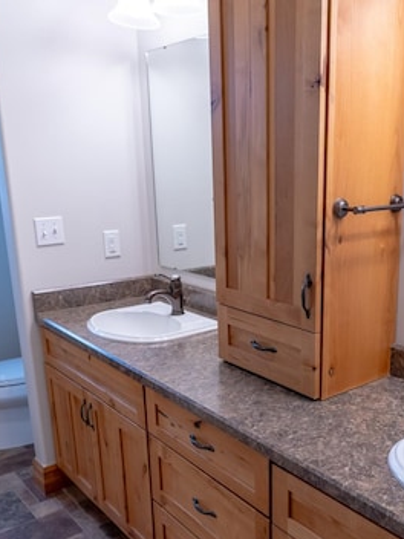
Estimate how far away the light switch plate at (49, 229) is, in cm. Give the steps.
Edge pixels: (34, 231), (64, 231)
Physical size ≈ 12.8 cm
Apparent size = 64 − 34 = 30 px
Focal length ≈ 550 px
Depth = focal length × physical size ÷ apparent size = 550 × 12.8 ÷ 30 = 234.7 cm
